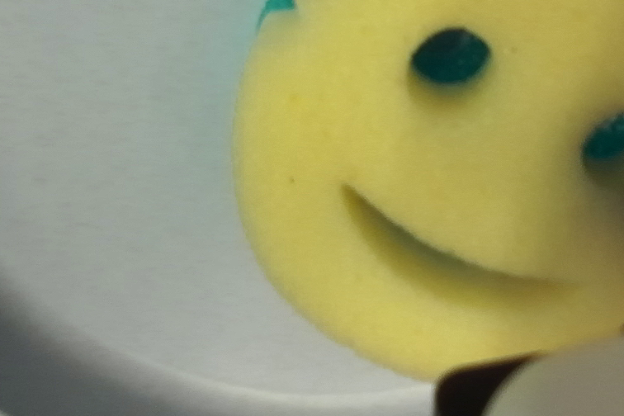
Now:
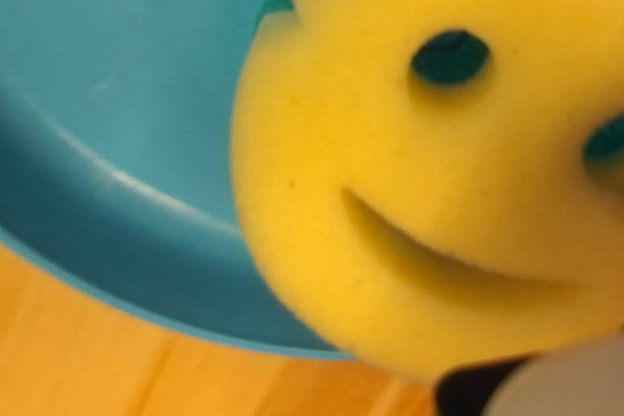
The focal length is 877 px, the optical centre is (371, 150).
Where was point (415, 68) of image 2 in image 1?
moved
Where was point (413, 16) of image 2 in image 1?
moved
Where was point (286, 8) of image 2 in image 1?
moved
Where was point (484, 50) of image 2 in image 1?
moved
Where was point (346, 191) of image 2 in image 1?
moved
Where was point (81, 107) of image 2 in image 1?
out of view
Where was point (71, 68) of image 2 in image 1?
out of view
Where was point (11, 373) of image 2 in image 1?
out of view
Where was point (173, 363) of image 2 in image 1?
out of view
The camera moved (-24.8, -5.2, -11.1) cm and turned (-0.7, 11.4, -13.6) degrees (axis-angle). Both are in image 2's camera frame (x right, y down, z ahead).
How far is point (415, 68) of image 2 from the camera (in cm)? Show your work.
In image 1: it moved, so can't triangulate
Depth by eye: about 15.9 cm
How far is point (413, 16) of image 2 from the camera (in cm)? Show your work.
In image 1: it moved, so can't triangulate
Depth by eye: about 14.5 cm
